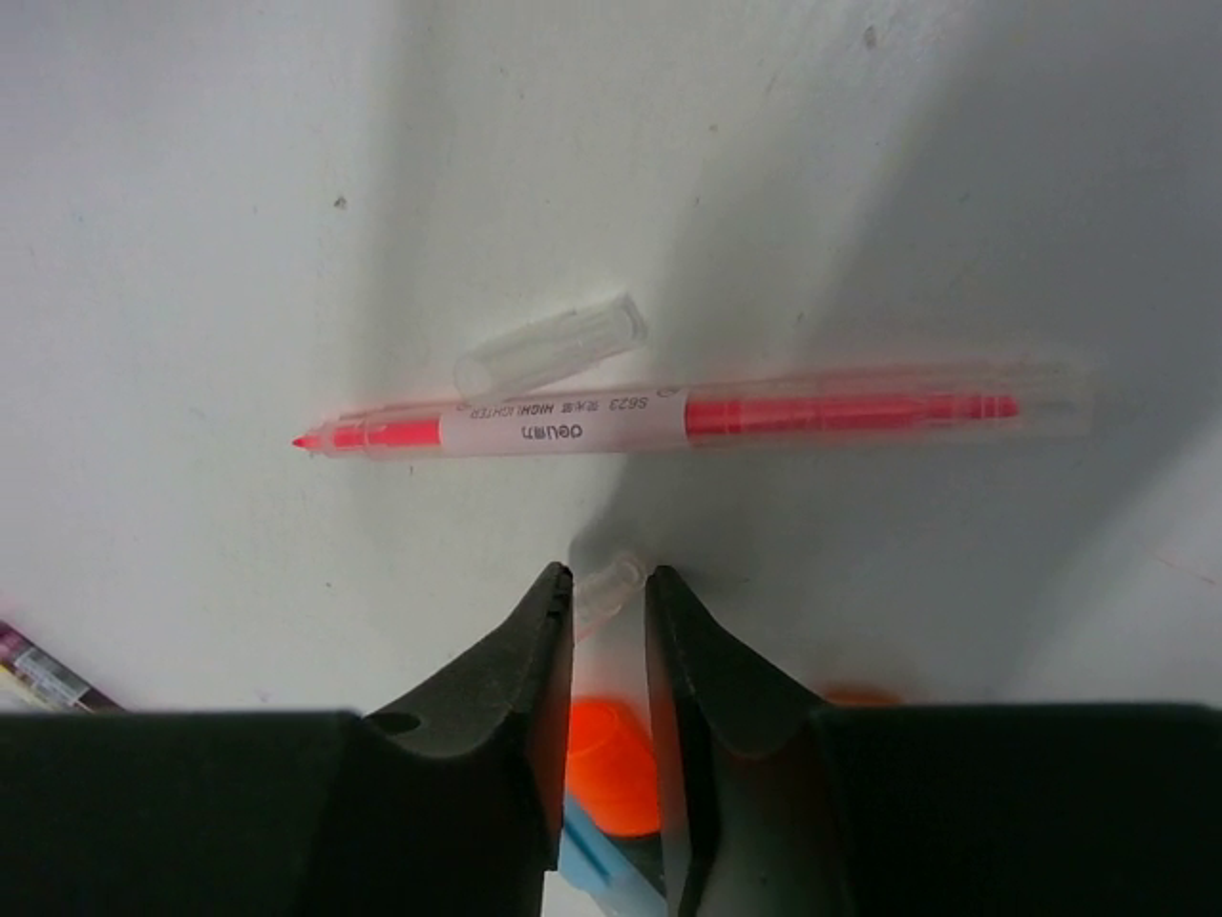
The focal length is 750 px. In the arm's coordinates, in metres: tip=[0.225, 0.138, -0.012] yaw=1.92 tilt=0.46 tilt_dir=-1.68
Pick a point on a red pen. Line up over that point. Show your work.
Red pen: at (898, 405)
Where the gripper would land: (616, 571)
Error right in the picture ≈ 0.044 m
Error up in the picture ≈ 0.051 m
Picture right, in the arm's axes = (cos(yaw), sin(yaw)) = (cos(1.92), sin(1.92)) = (-0.342, 0.940)
Picture up, in the arm's axes = (-sin(yaw), cos(yaw)) = (-0.940, -0.342)
Move = error right · picture right + error up · picture up = 0.044 · (-0.342, 0.940) + 0.051 · (-0.940, -0.342) = (-0.063, 0.024) m
Goal = tip + move = (0.225, 0.138) + (-0.063, 0.024) = (0.162, 0.162) m
Length of the move = √((-0.063)² + 0.024²) = 0.067 m
Already lined up (within 0.02 m)? 0.067 ≥ 0.02, so no
